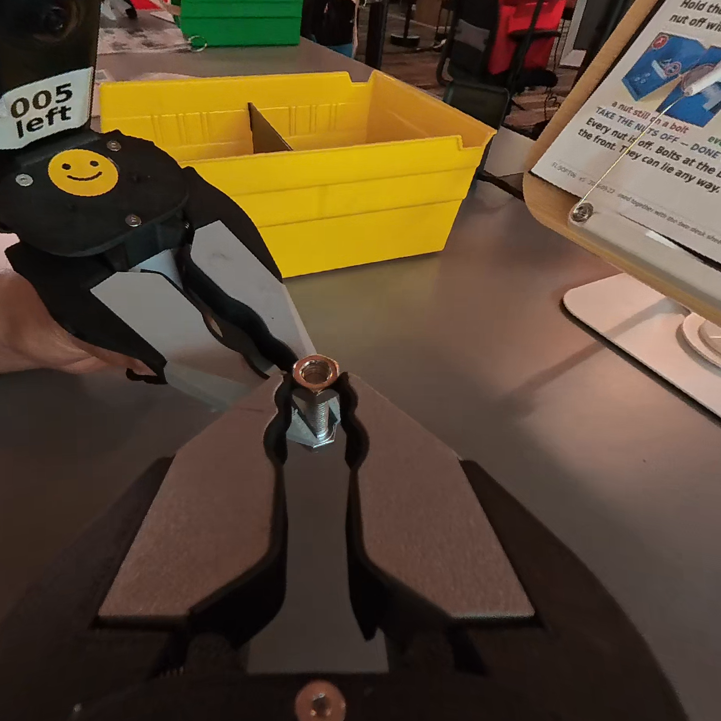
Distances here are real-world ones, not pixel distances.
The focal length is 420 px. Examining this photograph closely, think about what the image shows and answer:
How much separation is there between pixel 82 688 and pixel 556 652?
6.4cm

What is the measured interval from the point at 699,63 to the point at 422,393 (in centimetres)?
23.9

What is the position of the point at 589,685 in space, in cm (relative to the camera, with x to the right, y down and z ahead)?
(3.0, 4.3, 5.4)

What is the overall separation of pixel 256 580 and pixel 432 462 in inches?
1.86

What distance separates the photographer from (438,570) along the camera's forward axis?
68 mm

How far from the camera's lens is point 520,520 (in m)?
0.081

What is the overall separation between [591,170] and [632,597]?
10.09 inches

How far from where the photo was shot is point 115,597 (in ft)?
0.189

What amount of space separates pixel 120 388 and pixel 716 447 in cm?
38.1

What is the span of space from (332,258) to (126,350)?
25.4cm

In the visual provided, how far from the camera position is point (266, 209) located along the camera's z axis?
321 mm

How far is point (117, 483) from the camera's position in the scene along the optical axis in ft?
0.695

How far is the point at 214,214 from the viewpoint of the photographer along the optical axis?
191 millimetres

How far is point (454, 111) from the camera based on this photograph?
40.5cm

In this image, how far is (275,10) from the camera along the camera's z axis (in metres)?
1.089

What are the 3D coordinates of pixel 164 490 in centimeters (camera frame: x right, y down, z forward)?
(-4.0, 2.7, 8.0)

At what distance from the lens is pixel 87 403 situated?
0.825ft

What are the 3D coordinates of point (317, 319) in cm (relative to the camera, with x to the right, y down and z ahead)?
(-3.7, -3.0, 34.2)
